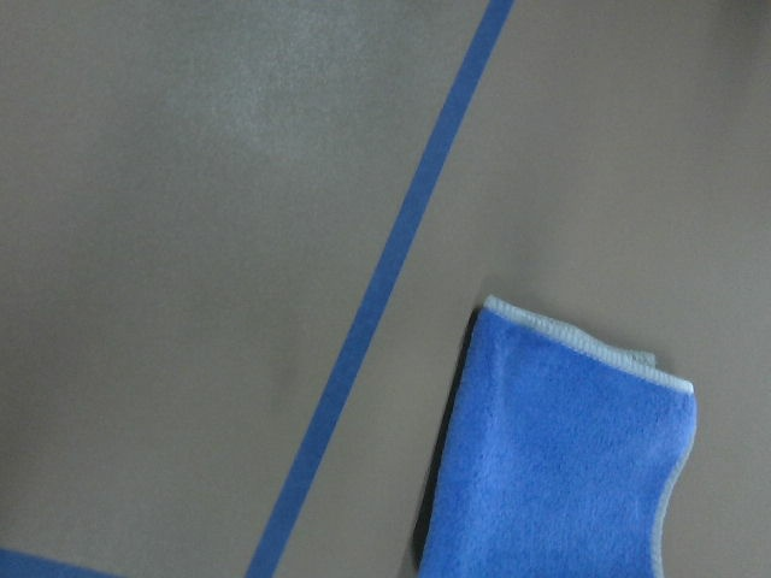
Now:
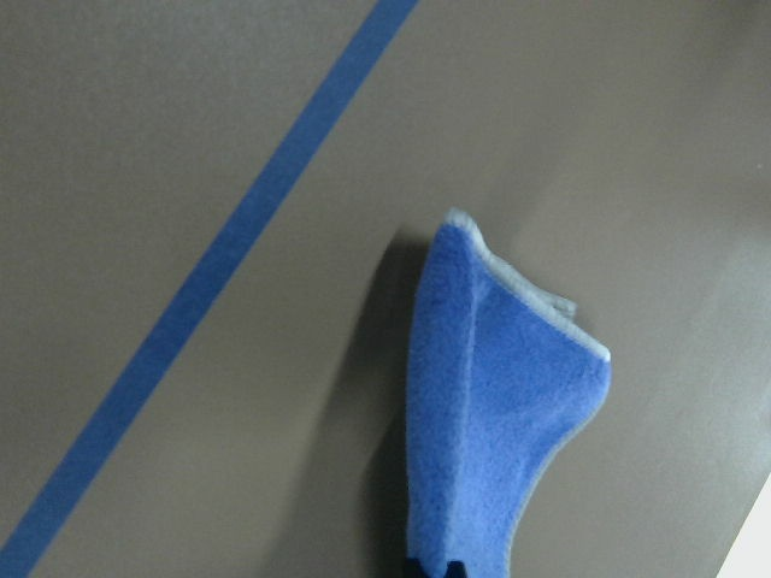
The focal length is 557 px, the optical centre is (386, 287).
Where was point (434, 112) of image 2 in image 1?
[498, 188]
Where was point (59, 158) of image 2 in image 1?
[253, 280]
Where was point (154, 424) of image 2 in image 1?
[337, 457]
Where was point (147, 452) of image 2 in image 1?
[336, 479]
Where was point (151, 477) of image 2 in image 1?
[341, 499]
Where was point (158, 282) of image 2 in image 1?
[324, 351]
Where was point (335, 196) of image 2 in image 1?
[436, 267]
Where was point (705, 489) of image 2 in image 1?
out of view
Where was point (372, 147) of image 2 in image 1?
[456, 225]
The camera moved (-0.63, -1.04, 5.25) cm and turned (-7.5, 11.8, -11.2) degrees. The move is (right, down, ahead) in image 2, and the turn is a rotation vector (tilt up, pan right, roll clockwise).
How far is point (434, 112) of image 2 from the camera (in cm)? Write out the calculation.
Match in image 1: (498, 188)
Lens distortion: small
Corrected for the turn = (498, 188) rotated by (7.5, -11.8, 11.2) degrees = (408, 127)
Shift in x = 408 − 434 = -26 px
Pixels from centre = 408 − 386 = 22 px
Depth = (focal length × move right − pixels from centre × move ahead) / shift = (557 × (-0.63) − 22 × 5.25) / (-26) = (-350.91 − 115.5) / (-26) = -466.41 / (-26) = 17.9 cm
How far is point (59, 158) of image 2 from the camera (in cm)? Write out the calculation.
Match in image 1: (253, 280)
Lens distortion: small
Corrected for the turn = (253, 280) rotated by (7.5, -11.8, 11.2) degrees = (133, 163)
Shift in x = 133 − 59 = 74 px
Pixels from centre = 133 − 386 = -253 px
Depth = (focal length × move right − pixels from centre × move ahead) / shift = (557 × (-0.63) − (-253) × 5.25) / 74 = (-350.91 − (-1328.25)) / 74 = 977.34 / 74 = 13.2 cm
